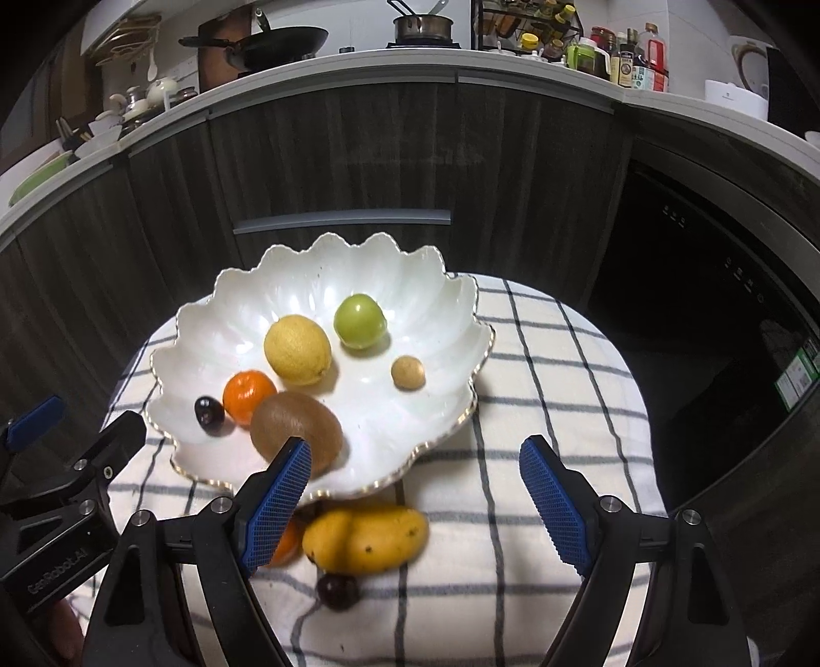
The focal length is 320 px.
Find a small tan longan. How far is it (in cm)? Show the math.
Location: (408, 373)
Endpoints: (402, 355), (414, 391)
Apparent span = sqrt((414 - 402)^2 + (391 - 355)^2) = 38 px
Physical span: about 3.0 cm
Depth = focal length * physical span / apparent span = 320 * 3.0 / 38 = 25.3 cm
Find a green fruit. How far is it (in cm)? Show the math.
Location: (360, 321)
Endpoints: (347, 297), (372, 348)
Apparent span = sqrt((372 - 347)^2 + (348 - 297)^2) = 57 px
Physical span: about 5.0 cm
Depth = focal length * physical span / apparent span = 320 * 5.0 / 57 = 28.1 cm
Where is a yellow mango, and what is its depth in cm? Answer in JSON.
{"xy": [367, 538], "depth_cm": 14.9}
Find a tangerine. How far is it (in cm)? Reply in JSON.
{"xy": [247, 392], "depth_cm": 21.8}
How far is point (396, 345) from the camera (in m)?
0.299
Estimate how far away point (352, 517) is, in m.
0.162
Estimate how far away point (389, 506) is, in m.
0.182
